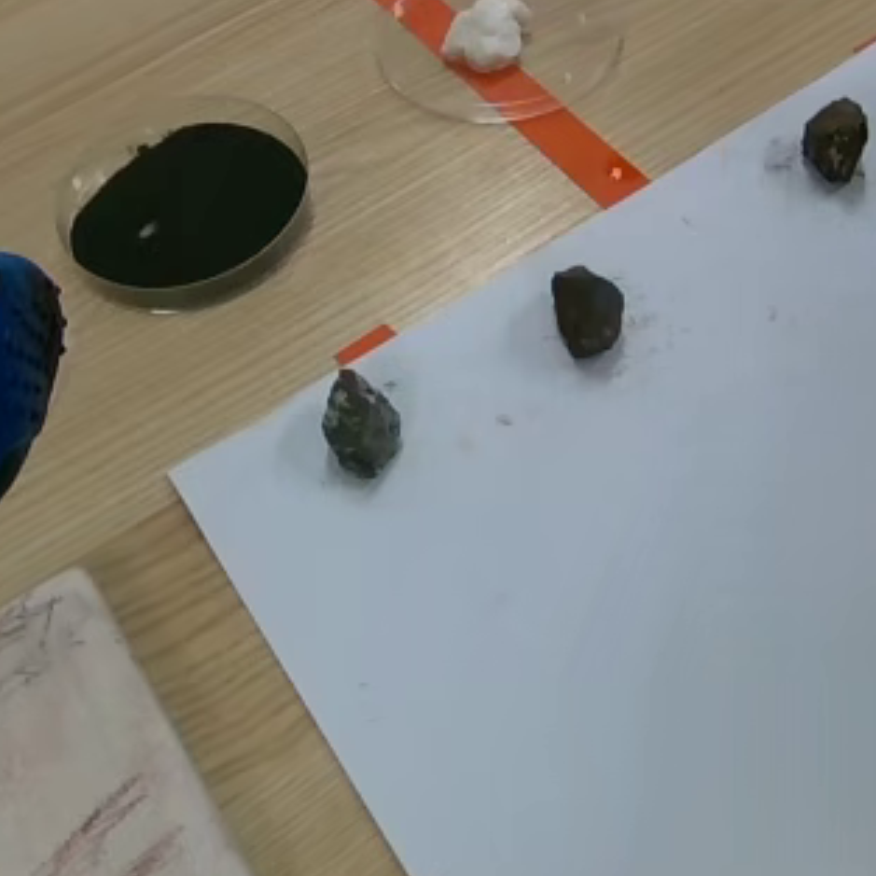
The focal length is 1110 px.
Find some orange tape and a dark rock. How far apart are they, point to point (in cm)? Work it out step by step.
Orange tape: pixel (563, 138), depth ≈ 38.2 cm
Dark rock: pixel (589, 306), depth ≈ 31.8 cm
Offset in the image plane ≈ 5.8 cm
Depth offset = 38.2 - 31.8 = 6.4 cm
Distance = √(offset in the image plane² + depth offset²) = √(5.8² + 6.4²) = 8.6 cm
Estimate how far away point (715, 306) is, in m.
0.333
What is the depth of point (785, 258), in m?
0.340
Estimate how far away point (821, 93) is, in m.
0.379
